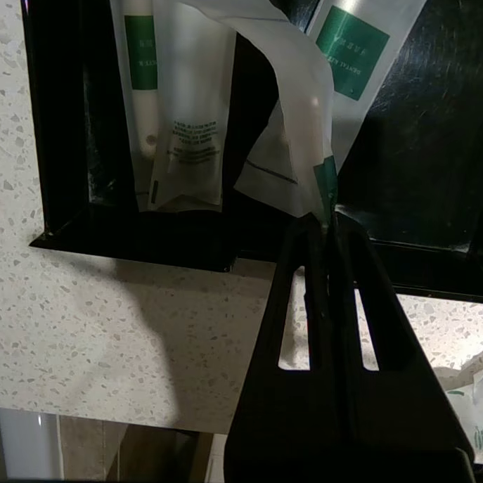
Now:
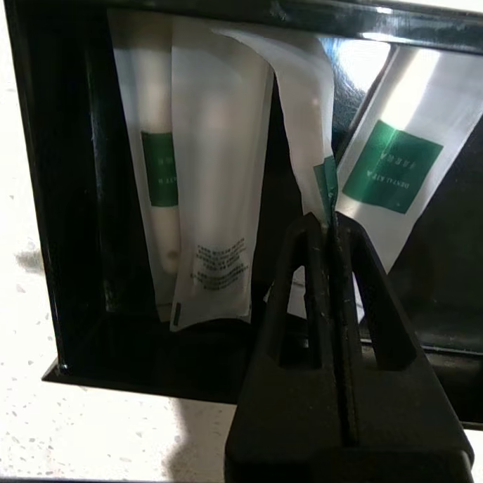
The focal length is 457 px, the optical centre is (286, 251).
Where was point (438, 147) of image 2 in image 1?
[385, 37]
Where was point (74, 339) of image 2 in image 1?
[59, 211]
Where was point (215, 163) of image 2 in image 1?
[189, 40]
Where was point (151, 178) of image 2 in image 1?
[132, 61]
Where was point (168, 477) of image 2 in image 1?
[145, 381]
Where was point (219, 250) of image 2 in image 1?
[193, 124]
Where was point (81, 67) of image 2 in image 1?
out of view
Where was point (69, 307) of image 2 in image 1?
[55, 177]
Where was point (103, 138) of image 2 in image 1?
[90, 26]
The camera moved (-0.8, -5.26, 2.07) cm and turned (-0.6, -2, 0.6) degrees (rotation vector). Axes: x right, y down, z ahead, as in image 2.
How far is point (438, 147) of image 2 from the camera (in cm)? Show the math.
Same point in image 1: (385, 37)
Lens distortion: small
With the camera's turn undone = (385, 37) rotated by (0.6, 2, -0.6) degrees = (400, 28)
Parallax in y = 28 − 147 = -119 px
Pixels from centre = 28 − 251 = -223 px
Depth = (focal length × move down − pixels from centre × move ahead) ÷ parallax = (457 × (-5.26) − (-223) × 2.07) ÷ (-119) = (-2403.82 − (-461.61)) ÷ (-119) = -1942.21 ÷ (-119) = 16.3 cm
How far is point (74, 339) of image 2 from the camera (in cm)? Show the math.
Same point in image 1: (59, 211)
Lens distortion: small
With the camera's turn undone = (59, 211) rotated by (0.6, 2, -0.6) degrees = (78, 209)
Parallax in y = 209 − 339 = -130 px
Pixels from centre = 209 − 251 = -42 px
Depth = (focal length × move down − pixels from centre × move ahead) ÷ parallax = (457 × (-5.26) − (-42) × 2.07) ÷ (-130) = (-2403.82 − (-86.94)) ÷ (-130) = -2316.88 ÷ (-130) = 17.8 cm
